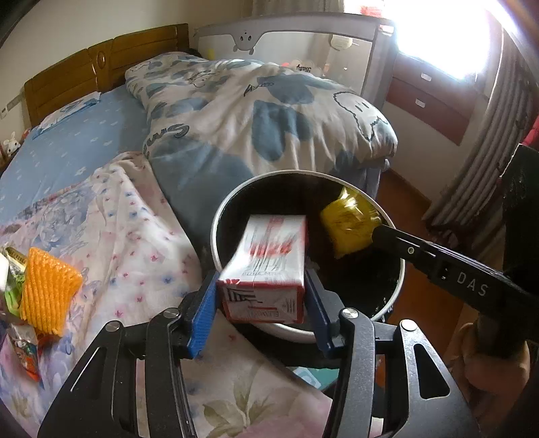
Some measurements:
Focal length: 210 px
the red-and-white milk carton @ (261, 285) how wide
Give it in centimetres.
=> 4.2
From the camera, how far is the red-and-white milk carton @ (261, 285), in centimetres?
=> 10.1
